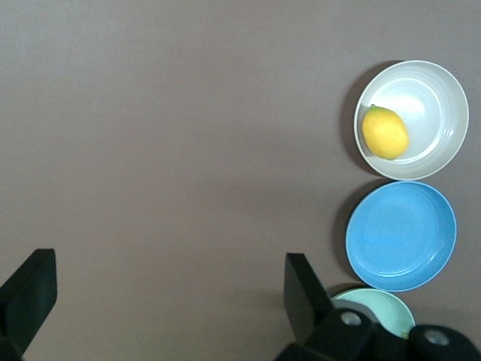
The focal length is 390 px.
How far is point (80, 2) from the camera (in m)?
0.591
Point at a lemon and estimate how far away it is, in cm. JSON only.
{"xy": [385, 130], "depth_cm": 59.7}
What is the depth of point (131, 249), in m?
0.644
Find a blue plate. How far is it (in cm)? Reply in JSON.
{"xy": [403, 228], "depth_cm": 66.8}
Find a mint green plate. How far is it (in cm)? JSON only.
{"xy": [394, 315], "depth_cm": 68.2}
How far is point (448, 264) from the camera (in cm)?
69.7
